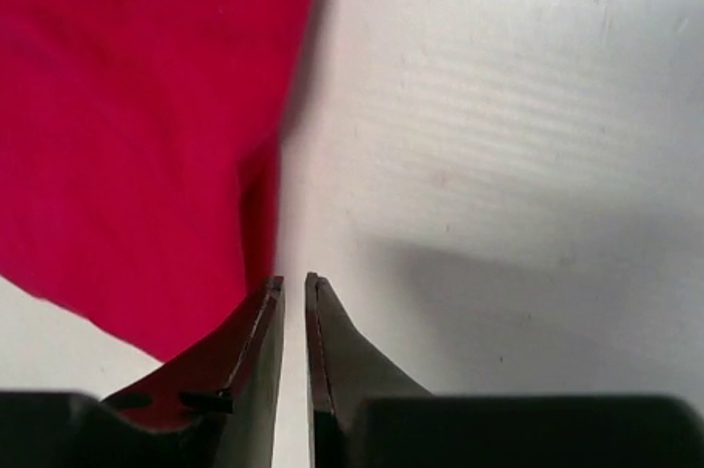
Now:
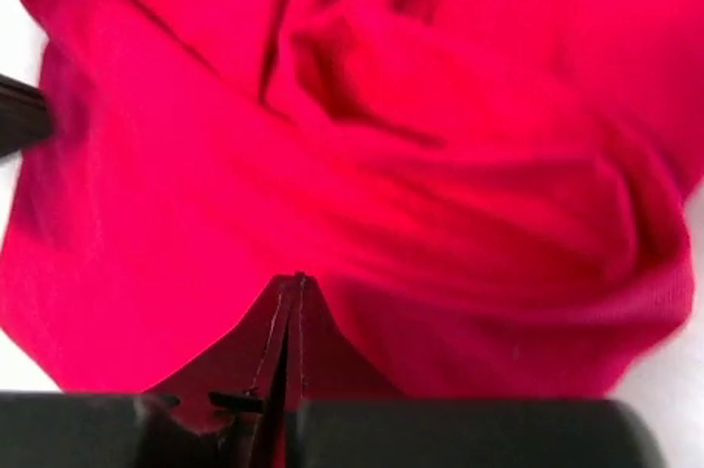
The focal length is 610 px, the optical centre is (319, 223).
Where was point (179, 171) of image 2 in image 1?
out of view
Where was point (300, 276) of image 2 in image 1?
moved
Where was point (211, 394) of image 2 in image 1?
on the gripper
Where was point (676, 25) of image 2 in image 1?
out of view
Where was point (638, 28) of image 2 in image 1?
out of view
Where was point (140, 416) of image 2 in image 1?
on the gripper
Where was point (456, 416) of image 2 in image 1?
on the gripper
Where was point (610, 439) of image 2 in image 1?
on the gripper
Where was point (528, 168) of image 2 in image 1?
out of view
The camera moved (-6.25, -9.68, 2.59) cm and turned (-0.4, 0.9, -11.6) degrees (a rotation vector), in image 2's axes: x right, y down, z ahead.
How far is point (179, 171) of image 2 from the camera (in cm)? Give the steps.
Same point in image 1: out of view, so can't triangulate
Depth ≈ 18.2 cm
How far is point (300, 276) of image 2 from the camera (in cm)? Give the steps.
Same point in image 1: it moved, so can't triangulate
Depth ≈ 14.3 cm
